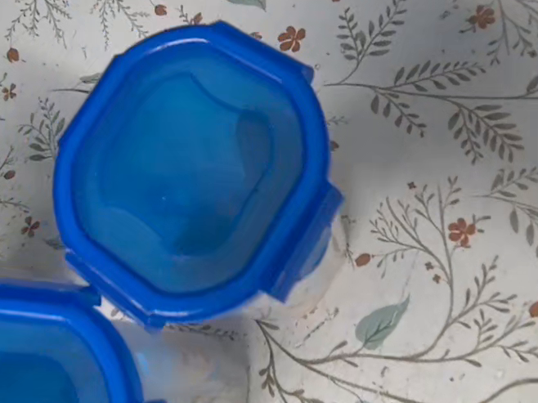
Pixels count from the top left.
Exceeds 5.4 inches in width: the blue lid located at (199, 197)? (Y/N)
N
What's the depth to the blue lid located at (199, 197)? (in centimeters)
17.3 centimeters
